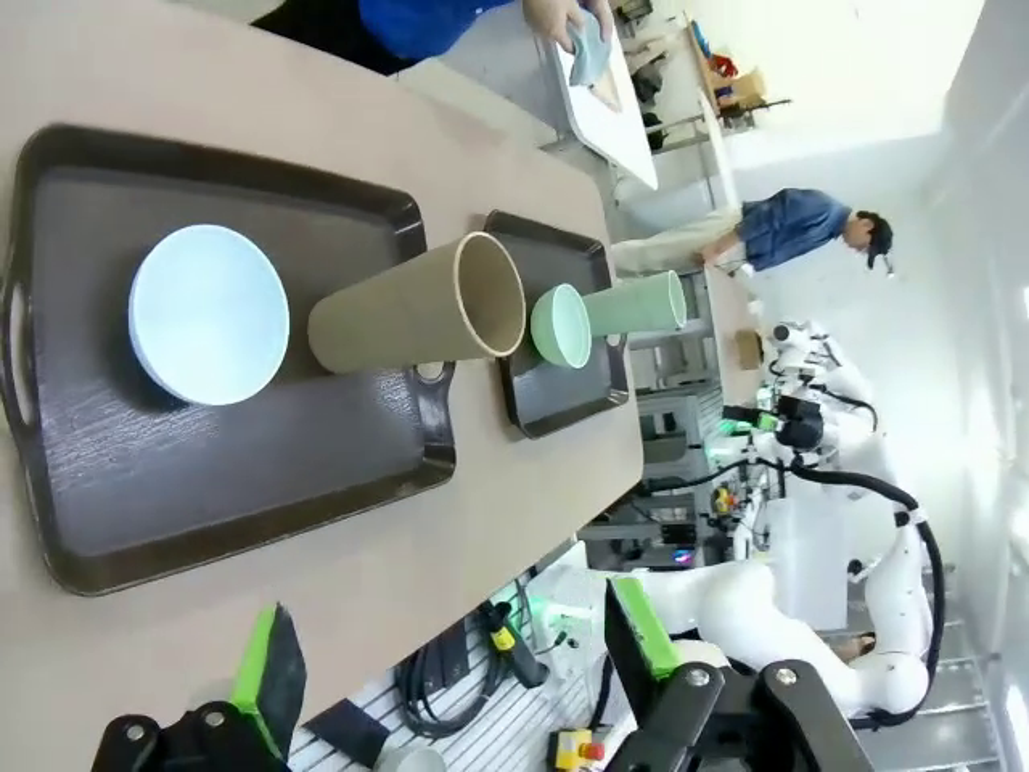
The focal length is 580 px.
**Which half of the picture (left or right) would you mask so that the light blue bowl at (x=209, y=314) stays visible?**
right

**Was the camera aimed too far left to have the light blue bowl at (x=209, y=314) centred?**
no

